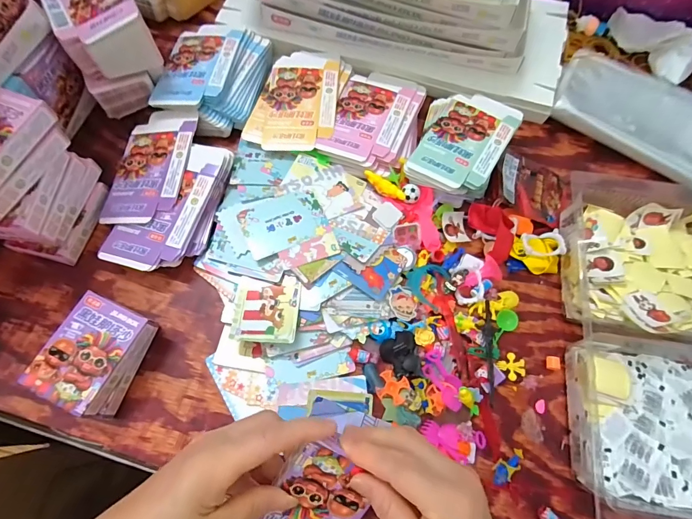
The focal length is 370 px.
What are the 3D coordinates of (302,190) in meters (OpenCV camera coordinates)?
(-0.048, -0.077, 0.417)

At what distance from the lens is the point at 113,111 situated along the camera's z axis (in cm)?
45.1

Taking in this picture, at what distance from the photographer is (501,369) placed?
0.37 metres

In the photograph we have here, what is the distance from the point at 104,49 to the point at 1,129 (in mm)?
144

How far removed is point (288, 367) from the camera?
14.45 inches

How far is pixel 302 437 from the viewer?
0.798 ft

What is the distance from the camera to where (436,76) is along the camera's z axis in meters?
0.49

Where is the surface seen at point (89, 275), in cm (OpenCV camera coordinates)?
(-27.4, 1.7, 39.9)

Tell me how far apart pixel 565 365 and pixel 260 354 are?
12.05 inches

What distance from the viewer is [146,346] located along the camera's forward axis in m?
0.37

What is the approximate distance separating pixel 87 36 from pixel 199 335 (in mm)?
323

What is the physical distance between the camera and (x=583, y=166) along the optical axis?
466 mm

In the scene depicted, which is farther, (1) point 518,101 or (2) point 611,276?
(1) point 518,101

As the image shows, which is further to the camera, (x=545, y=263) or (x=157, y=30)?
(x=157, y=30)

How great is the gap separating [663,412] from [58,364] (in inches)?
21.80

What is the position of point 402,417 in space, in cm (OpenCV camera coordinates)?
(5.4, 15.0, 35.4)

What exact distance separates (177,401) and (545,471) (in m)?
0.35

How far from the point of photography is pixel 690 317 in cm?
36.3

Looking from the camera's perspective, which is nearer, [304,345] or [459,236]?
[304,345]

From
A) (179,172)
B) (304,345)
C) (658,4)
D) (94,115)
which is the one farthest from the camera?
(658,4)

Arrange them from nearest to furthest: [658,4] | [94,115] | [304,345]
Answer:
[304,345] → [94,115] → [658,4]

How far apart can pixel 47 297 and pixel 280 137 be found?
0.30 meters

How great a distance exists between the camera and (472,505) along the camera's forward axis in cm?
22.4
